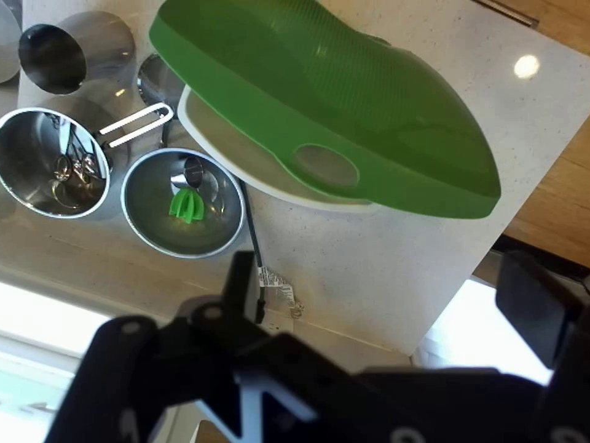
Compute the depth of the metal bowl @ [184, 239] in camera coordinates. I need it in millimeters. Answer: approximately 768 mm
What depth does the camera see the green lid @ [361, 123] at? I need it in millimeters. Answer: approximately 287 mm
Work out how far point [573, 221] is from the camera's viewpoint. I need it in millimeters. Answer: approximately 1821 mm
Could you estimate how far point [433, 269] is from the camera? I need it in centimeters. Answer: approximately 84.1 cm
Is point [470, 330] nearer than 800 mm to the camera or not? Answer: no
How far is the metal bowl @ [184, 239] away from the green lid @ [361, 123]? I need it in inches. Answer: approximately 21.3 in
